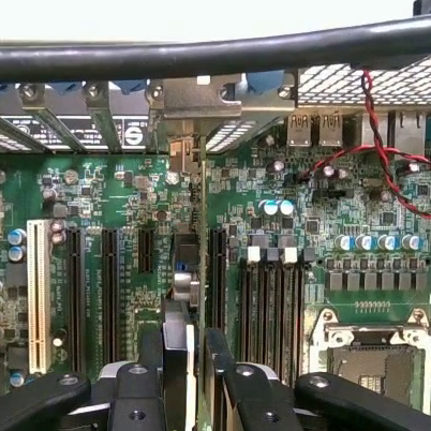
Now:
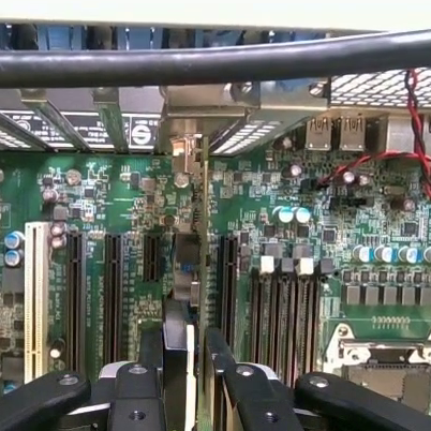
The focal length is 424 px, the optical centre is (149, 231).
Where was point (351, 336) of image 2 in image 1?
[335, 320]
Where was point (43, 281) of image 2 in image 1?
[45, 274]
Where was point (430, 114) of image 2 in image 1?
[401, 110]
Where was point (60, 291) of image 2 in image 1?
[61, 284]
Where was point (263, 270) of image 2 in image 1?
[250, 260]
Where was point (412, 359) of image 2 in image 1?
[393, 341]
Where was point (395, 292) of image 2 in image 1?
[375, 278]
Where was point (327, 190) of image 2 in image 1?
[309, 183]
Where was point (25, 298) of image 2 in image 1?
[28, 291]
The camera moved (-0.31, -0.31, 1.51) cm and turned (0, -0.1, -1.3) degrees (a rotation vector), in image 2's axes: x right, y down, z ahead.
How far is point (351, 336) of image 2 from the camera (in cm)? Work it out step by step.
Match in image 1: (335, 320)
Lens distortion: small
Without the rotation = (335, 320) rotated by (0, 0.1, 1.3) degrees = (334, 324)
Disparity in x = 334 - 351 = -17 px
Pixels from centre = 334 - 149 = 185 px
Depth = (focal length * move right - pixels from centre * move ahead) / disparity = (424 * (-0.31) - 185 * 1.51) / (-17) = (-131.44 - 279.35) / (-17) = -410.79 / (-17) = 24.2 cm
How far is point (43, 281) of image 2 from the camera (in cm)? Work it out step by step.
Match in image 1: (45, 274)
Lens distortion: small
Without the rotation = (45, 274) rotated by (0, 0.1, 1.3) degrees = (45, 272)
Disparity in y = 272 - 281 = -9 px, too small to triangulate
Estimated depth: about 22.2 cm
